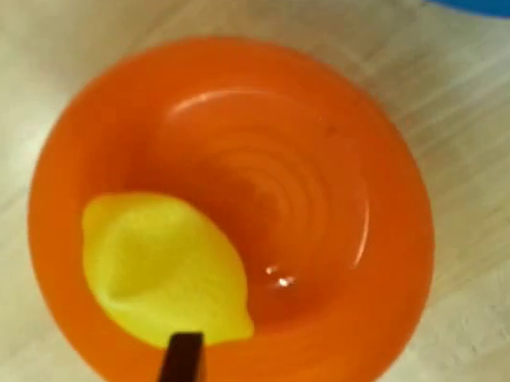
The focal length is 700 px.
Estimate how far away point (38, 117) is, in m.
0.250
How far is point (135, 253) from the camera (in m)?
0.208
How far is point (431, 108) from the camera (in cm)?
22.7
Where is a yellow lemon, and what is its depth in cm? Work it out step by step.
Pixel: (158, 269)
Endpoints: (85, 276), (242, 261)
Size in pixels = sqrt((242 - 85)^2 + (276 - 261)^2) = 158 px
Actual size: about 4.8 cm
Distance = focal length * actual size / size in pixels = 700 * 4.8 / 158 = 21.3 cm
